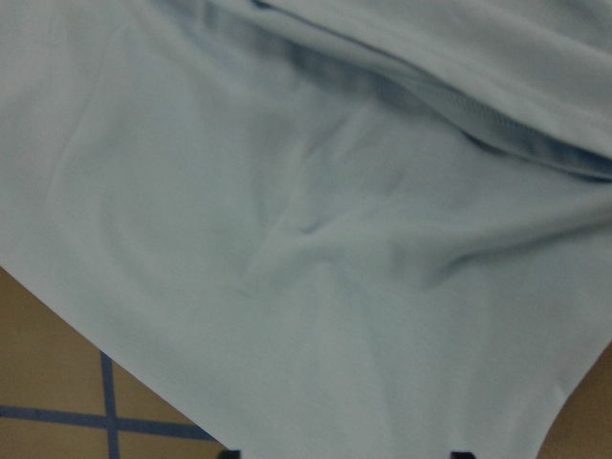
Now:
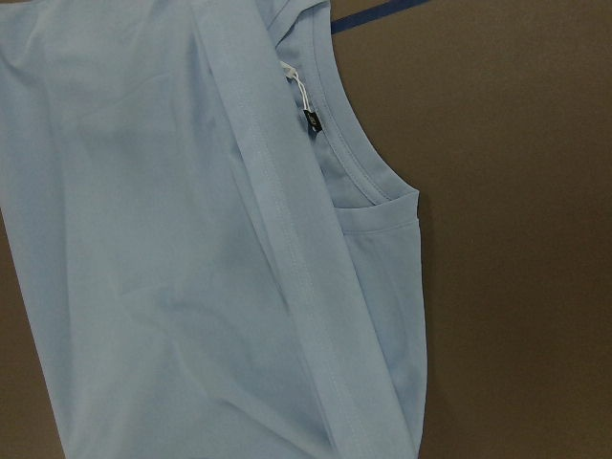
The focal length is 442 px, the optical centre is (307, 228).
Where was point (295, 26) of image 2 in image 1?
out of view
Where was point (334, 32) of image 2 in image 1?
out of view
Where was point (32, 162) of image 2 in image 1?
out of view
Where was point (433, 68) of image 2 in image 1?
out of view
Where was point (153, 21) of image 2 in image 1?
out of view
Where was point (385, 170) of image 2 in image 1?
out of view
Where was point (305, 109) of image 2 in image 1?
out of view
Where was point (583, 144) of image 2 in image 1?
out of view
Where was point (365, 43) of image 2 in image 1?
out of view
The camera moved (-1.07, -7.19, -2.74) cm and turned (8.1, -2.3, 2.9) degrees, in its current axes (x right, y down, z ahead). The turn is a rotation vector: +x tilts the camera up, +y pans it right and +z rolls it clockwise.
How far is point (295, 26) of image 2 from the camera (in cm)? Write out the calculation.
In image 1: out of view, so can't triangulate
Depth ≈ 33.5 cm
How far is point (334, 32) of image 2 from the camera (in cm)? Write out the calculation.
In image 1: out of view, so can't triangulate
Depth ≈ 32.3 cm
